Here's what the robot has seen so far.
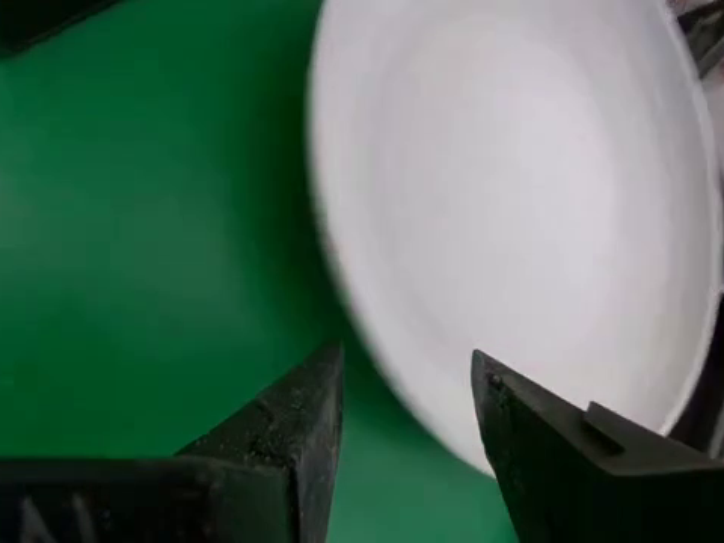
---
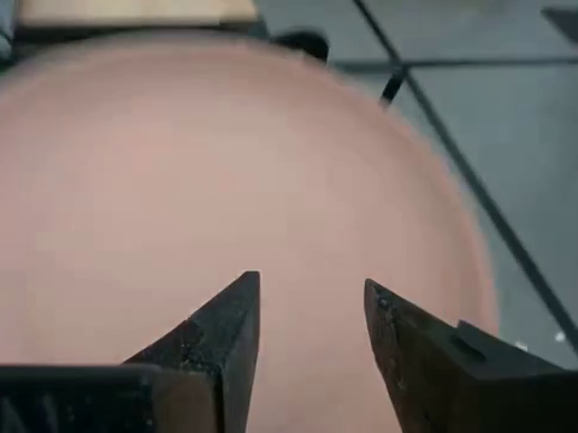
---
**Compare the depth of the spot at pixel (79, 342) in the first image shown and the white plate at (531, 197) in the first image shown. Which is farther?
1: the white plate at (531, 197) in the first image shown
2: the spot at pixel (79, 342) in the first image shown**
1

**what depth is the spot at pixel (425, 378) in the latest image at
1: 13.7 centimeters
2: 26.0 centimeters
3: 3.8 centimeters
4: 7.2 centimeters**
4

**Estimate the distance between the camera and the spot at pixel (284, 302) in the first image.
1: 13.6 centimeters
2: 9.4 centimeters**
1

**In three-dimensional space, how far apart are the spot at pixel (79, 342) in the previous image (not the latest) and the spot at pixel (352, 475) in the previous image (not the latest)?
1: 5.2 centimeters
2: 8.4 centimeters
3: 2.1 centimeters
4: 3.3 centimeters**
2

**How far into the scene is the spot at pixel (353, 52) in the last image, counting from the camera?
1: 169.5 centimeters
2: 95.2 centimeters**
1

